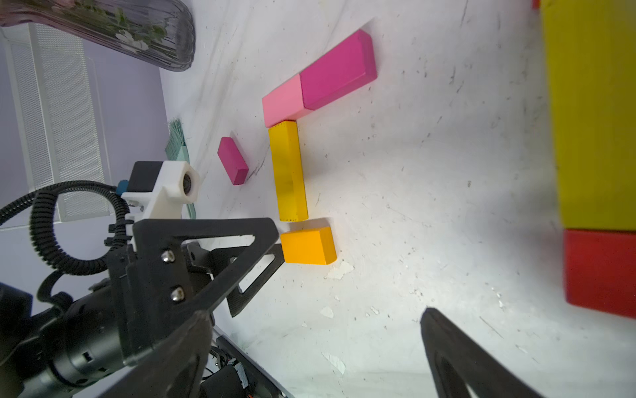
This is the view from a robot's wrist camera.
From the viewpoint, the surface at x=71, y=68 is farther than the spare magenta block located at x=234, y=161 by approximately 3.9 inches.
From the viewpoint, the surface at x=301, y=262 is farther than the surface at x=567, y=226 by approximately 4.9 inches.
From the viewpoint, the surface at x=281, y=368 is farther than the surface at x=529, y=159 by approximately 7.4 inches.
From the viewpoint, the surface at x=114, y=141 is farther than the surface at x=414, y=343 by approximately 13.9 inches.
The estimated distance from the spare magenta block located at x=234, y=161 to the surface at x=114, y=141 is 16.7 inches.
